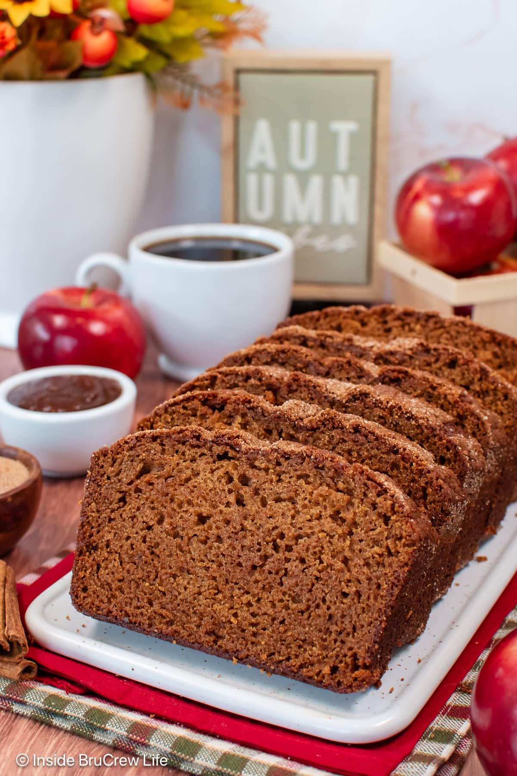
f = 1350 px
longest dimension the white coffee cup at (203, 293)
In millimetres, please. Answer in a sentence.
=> In the real world, the longest dimension of the white coffee cup at (203, 293) is about 122 millimeters.
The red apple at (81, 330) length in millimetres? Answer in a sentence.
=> The overall length of the red apple at (81, 330) works out to 71 millimeters.
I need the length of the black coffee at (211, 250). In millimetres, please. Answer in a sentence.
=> The length of the black coffee at (211, 250) is about 78 millimeters.
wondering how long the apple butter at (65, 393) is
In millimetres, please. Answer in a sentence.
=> Lengthwise, the apple butter at (65, 393) comes in at around 59 millimeters.
